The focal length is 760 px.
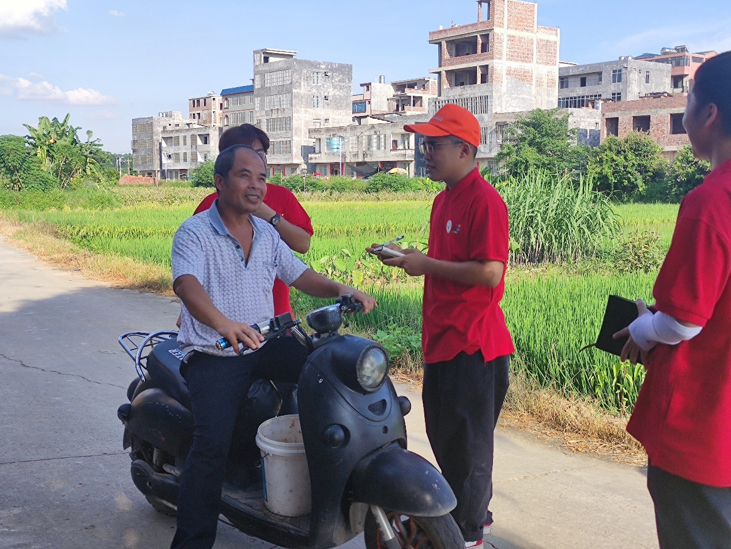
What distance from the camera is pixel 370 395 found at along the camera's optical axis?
8.57 feet

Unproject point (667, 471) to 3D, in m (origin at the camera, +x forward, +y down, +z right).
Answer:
(2.04, 0.53, 0.82)

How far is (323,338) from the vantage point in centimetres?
271

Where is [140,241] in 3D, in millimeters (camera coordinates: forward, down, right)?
(15891, -697, -4723)

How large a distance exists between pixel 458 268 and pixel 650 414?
1063 mm

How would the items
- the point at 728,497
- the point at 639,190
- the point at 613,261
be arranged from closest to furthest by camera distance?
the point at 728,497, the point at 613,261, the point at 639,190

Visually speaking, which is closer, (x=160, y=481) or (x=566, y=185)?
(x=160, y=481)

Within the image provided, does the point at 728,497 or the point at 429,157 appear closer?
the point at 728,497

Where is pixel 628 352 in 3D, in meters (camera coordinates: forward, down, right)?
(2.27, 0.23, 0.79)

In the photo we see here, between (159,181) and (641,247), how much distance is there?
211 ft

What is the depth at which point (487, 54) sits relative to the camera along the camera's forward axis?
57.1 m

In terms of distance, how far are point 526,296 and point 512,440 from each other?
3267mm

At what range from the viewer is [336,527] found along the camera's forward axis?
2.61m

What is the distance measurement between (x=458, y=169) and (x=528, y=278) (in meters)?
6.88

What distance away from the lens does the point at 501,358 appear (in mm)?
3178

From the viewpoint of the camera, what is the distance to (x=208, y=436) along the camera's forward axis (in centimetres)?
282

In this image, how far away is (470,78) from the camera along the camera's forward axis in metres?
61.9

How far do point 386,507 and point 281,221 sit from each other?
65.9 inches

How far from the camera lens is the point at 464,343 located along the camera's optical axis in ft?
9.92

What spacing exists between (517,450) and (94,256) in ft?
37.1

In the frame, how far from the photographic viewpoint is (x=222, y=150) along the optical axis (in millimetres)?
3338

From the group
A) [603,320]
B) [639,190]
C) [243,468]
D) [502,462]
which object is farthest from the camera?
[639,190]

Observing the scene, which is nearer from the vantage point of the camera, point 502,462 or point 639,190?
point 502,462
